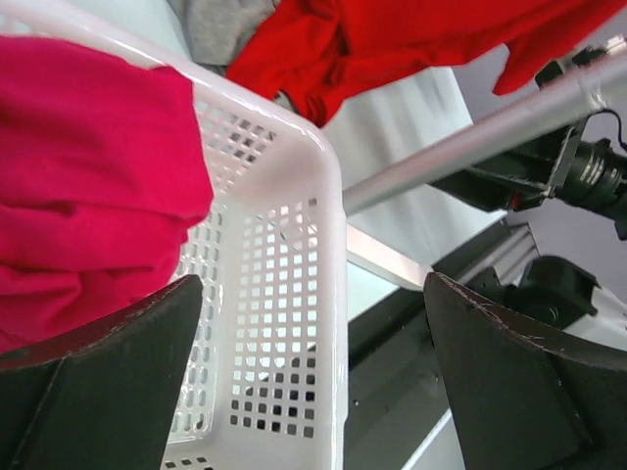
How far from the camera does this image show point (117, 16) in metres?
0.315

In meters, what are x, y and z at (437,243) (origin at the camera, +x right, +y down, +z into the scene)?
(0.170, 0.007, 0.540)

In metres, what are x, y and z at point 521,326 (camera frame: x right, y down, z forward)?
(0.049, 0.021, 0.091)

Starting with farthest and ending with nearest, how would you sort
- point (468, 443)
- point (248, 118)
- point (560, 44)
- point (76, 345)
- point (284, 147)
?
point (560, 44) → point (284, 147) → point (248, 118) → point (468, 443) → point (76, 345)

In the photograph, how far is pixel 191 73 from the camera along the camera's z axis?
0.226 meters

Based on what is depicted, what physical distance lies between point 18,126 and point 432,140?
1.780 ft

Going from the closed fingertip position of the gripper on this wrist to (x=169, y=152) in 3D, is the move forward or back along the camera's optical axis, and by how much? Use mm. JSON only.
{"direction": "forward", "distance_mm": 54}

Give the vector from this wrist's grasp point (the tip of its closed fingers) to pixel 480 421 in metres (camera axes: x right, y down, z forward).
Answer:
(0.045, 0.031, -0.049)

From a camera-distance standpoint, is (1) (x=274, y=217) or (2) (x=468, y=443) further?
(1) (x=274, y=217)

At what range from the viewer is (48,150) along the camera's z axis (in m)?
0.176

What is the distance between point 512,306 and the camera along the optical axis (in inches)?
18.13

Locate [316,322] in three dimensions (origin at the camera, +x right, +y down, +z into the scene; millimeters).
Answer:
(0, 56, 254)

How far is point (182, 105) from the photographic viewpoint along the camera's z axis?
0.670ft

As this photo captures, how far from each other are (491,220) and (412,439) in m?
0.415

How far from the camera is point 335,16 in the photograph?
1.309ft

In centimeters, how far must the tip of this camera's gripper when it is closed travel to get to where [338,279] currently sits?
11.3

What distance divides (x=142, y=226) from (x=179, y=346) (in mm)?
97

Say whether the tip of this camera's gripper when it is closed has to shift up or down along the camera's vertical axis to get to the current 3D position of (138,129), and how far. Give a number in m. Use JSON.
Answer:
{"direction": "up", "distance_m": 0.072}

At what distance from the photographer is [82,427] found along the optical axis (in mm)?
74

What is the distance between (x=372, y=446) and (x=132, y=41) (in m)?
0.386

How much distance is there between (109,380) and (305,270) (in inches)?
7.71

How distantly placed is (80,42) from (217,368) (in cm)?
22.9

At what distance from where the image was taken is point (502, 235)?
0.695m

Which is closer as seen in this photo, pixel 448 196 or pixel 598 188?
pixel 598 188

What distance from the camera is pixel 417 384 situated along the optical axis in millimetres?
436

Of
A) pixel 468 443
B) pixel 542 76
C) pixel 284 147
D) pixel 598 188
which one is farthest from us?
pixel 542 76

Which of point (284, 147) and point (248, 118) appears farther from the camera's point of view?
point (284, 147)
